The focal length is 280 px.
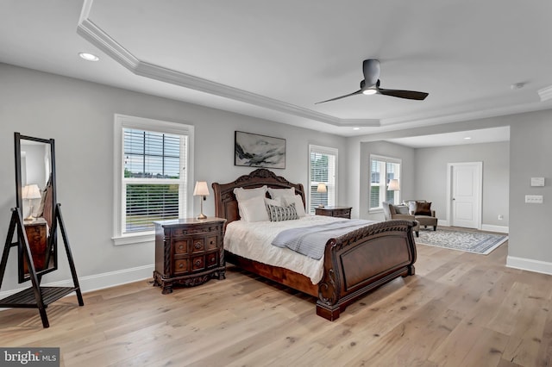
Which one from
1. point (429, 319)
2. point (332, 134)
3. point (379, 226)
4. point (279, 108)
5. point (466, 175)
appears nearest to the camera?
point (429, 319)

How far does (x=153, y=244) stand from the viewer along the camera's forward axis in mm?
3887

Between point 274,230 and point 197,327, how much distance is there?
57.3 inches

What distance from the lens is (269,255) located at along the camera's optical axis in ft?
11.1

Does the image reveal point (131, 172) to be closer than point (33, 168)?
No

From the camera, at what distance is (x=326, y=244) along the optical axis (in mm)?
2807

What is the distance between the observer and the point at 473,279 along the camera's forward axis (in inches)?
154

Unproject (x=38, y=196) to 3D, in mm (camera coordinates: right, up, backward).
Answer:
(-2381, -134, -2844)

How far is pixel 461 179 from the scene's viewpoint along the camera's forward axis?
8688 millimetres

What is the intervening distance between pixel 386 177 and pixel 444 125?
280 cm

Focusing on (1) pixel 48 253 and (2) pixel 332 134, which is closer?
(1) pixel 48 253

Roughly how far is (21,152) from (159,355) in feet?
7.55

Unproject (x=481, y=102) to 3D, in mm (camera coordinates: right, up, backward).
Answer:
(3159, 1252, -4359)

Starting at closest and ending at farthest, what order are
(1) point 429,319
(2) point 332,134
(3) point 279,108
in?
(1) point 429,319, (3) point 279,108, (2) point 332,134

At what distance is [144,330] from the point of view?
2.50m

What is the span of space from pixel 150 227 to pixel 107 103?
168 centimetres

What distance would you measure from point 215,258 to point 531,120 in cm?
523

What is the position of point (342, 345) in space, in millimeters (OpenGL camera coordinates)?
(543, -1313, -2305)

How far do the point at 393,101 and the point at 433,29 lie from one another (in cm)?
211

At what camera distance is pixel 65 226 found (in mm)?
3193

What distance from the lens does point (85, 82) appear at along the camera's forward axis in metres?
3.33

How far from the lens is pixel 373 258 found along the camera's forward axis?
3307 millimetres

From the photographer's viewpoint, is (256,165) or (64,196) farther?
(256,165)
